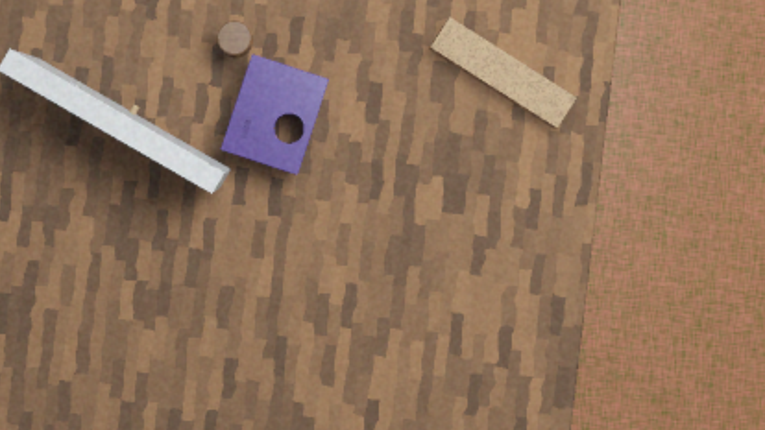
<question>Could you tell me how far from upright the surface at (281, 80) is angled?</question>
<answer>Around 90°</answer>
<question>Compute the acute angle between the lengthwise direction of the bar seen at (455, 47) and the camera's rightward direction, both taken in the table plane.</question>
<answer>Around 33°</answer>
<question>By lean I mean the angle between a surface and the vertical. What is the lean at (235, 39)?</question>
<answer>Around 89°</answer>
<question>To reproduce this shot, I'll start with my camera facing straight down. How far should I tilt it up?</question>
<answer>Around 6°</answer>
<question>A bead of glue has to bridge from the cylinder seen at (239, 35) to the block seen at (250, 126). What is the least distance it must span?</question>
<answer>Around 0.3 inches</answer>
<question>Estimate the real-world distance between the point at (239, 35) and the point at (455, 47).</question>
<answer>Around 8.3 inches</answer>
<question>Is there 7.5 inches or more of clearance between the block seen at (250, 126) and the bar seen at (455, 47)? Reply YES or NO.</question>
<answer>NO</answer>
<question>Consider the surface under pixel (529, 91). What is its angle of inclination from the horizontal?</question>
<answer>Around 0°</answer>
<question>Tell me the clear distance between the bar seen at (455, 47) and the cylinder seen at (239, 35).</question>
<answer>Around 6.8 inches</answer>
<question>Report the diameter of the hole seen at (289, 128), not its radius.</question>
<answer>Around 1.1 inches</answer>
